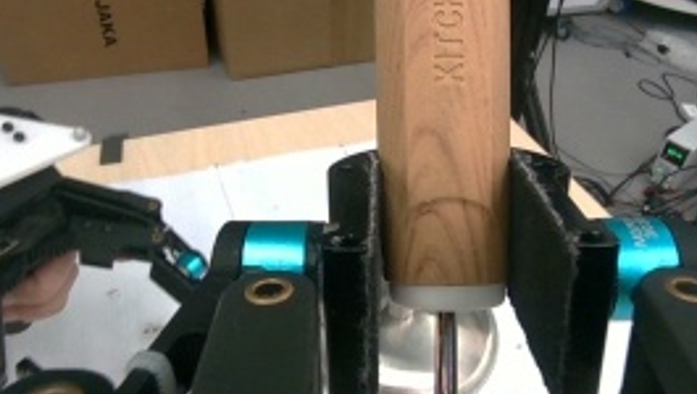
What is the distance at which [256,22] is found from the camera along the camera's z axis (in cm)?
183.9

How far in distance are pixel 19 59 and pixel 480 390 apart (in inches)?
73.28

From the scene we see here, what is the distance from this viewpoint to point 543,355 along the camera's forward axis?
82 mm

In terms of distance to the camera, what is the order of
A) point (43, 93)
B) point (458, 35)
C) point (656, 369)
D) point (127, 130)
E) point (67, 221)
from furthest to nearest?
point (43, 93) > point (127, 130) > point (67, 221) > point (458, 35) > point (656, 369)

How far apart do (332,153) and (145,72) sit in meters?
1.573

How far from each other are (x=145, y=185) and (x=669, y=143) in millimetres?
1483

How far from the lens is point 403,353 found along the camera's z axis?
404 millimetres

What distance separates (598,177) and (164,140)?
1410mm

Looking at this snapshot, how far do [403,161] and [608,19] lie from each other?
280.8 centimetres

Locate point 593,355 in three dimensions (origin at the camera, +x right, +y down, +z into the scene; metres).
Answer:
(0.033, 0.021, 0.075)

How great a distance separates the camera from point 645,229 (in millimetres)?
78

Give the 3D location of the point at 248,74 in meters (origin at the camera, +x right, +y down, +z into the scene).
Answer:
(-0.336, -0.417, 1.955)

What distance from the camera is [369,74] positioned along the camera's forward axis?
2026 mm

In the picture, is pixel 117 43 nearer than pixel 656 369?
No

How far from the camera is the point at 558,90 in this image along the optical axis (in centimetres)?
202.5

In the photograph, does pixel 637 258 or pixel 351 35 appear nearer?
pixel 637 258

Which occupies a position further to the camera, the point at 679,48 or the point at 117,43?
the point at 679,48

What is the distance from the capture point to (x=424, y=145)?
9.4 centimetres

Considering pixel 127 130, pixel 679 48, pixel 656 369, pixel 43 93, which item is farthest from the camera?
pixel 679 48

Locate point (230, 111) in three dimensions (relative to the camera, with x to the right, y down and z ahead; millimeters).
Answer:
(-370, -271, 1819)

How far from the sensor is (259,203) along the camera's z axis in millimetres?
523

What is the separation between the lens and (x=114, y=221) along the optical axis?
1.039 feet
